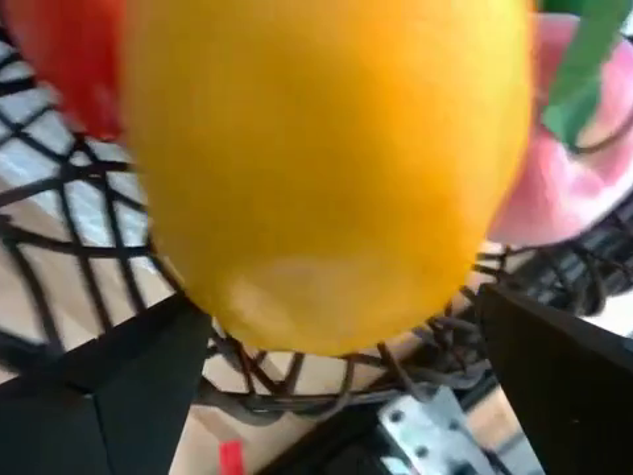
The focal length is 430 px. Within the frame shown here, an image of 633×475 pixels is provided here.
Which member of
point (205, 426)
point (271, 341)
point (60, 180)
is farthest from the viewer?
point (205, 426)

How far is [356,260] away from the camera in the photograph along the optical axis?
76mm

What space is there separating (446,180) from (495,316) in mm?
45

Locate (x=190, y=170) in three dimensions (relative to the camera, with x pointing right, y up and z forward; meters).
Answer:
(-0.020, 0.011, 0.070)

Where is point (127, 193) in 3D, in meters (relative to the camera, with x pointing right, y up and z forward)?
(-0.076, 0.018, 0.174)

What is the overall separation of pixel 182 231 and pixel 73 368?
2.8 cm

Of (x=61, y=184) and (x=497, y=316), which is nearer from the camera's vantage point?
(x=497, y=316)

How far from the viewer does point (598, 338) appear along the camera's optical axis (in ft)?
0.249

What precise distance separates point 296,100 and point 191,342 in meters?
0.057

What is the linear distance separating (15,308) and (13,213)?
42 mm

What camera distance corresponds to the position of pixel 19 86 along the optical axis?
0.479 feet

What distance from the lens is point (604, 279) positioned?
34.6cm

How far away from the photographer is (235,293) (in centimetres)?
8.3

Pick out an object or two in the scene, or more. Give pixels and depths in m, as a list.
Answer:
- yellow fruit [330,157]: 0.065 m

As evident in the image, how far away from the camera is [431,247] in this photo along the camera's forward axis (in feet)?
0.249

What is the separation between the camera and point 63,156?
0.160 meters

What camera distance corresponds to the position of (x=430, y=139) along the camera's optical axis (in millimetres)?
65

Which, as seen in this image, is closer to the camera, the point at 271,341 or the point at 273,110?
the point at 273,110
